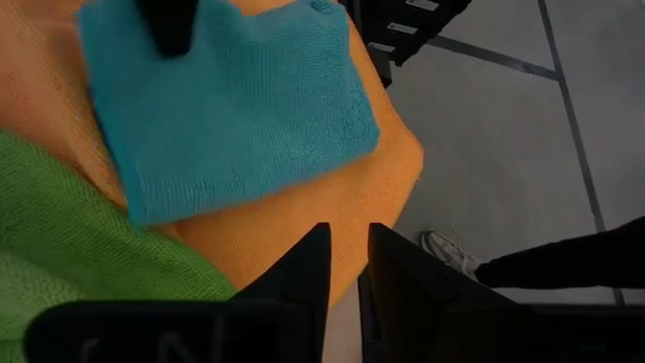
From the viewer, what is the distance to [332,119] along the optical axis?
204 mm

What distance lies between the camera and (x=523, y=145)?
1.57 metres

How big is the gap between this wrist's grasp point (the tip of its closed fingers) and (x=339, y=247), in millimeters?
100

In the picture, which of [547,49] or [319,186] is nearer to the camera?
[319,186]

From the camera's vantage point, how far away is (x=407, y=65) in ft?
4.67

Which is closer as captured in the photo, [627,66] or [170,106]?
[170,106]

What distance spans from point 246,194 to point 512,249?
4.903ft

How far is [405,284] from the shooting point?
0.07 metres

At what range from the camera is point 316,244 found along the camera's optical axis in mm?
86

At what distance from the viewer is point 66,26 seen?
17.6 centimetres

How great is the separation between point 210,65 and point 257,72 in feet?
0.08

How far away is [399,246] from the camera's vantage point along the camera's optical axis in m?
0.09

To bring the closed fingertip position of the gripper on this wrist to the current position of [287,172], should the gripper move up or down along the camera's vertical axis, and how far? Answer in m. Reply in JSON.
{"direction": "up", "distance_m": 0.026}

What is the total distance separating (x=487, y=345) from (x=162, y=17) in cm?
13.9

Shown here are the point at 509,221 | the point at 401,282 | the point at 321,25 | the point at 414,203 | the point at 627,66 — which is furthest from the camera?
the point at 627,66

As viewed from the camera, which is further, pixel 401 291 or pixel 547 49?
pixel 547 49

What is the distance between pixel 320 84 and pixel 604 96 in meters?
2.46

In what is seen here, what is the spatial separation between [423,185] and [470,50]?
0.80m

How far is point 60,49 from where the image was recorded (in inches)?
6.56

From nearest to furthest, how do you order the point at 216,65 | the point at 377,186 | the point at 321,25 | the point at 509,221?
the point at 216,65, the point at 321,25, the point at 377,186, the point at 509,221

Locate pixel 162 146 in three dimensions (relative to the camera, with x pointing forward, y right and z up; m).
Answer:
(0.158, -0.079, 0.018)

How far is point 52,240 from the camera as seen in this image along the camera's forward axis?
0.15 metres

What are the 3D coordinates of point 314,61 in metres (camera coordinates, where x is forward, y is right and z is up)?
(0.196, -0.006, 0.074)

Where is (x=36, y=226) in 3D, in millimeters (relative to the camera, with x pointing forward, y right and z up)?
(149, -133, -19)

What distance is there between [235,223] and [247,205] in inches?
0.52

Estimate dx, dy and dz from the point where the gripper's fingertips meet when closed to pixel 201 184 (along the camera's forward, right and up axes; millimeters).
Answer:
(52, -72, 19)

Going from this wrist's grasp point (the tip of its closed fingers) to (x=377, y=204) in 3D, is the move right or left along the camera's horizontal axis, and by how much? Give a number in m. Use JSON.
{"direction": "right", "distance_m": 0.026}
